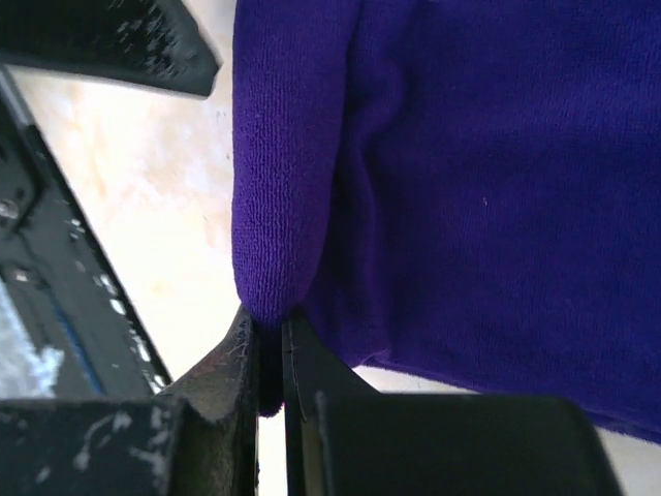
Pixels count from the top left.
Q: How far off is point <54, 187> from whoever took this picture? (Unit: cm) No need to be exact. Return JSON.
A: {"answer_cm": 29}
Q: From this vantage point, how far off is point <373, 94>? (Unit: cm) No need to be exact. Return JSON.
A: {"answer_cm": 16}
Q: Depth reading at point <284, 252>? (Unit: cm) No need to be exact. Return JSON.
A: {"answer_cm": 13}
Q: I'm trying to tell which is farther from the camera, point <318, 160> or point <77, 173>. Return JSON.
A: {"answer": "point <77, 173>"}
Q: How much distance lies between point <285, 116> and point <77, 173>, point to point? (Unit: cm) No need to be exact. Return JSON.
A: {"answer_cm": 21}
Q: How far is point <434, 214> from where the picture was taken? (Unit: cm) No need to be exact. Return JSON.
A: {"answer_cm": 17}
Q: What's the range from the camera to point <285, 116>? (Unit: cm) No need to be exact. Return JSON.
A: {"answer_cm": 13}
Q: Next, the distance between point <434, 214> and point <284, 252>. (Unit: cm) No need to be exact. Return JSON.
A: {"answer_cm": 7}
